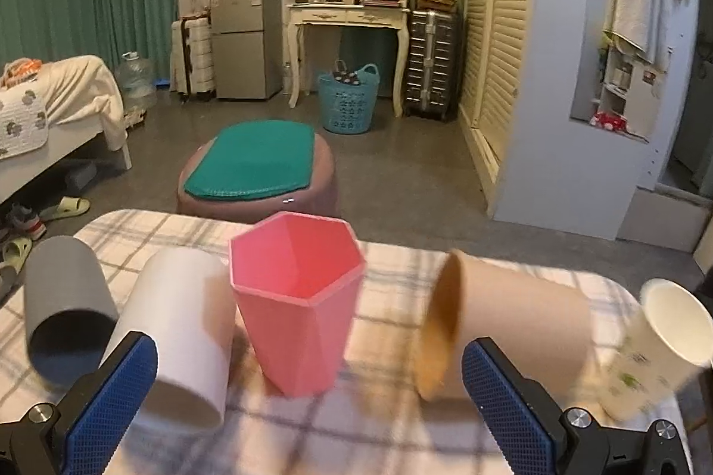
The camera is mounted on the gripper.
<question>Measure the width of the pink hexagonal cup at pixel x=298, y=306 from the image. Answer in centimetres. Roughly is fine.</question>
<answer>That'd be about 6 cm.</answer>
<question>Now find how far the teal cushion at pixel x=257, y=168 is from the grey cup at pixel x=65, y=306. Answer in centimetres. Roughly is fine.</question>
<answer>About 41 cm, straight-line.</answer>
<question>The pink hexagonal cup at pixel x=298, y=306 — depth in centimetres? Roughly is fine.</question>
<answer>Approximately 15 cm.</answer>
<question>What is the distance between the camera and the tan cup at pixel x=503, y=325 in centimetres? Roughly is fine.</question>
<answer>The camera is 16 cm from the tan cup at pixel x=503, y=325.</answer>
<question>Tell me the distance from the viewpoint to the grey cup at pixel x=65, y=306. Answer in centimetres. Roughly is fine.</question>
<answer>About 17 cm from the camera.</answer>
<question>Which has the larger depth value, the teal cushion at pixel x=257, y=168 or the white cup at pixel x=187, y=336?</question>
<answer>The teal cushion, I'd say.</answer>
